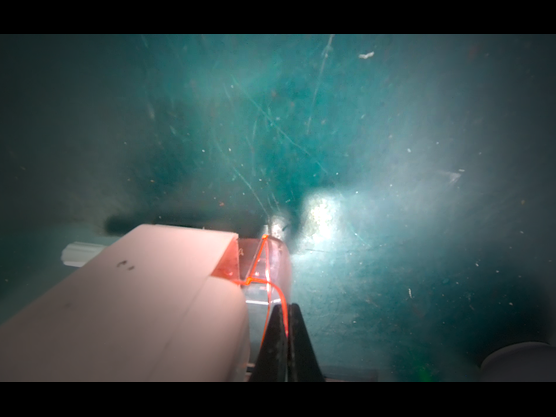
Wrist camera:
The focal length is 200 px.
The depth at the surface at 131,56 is 0.077 m.
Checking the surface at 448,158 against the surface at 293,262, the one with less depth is the surface at 448,158.
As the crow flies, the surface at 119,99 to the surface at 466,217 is 0.173 m.
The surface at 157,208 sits 0.106 m from the camera.
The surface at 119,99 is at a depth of 0.084 m.
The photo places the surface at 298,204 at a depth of 0.102 m.
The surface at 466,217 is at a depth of 0.101 m.
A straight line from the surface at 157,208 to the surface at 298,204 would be 0.075 m long.
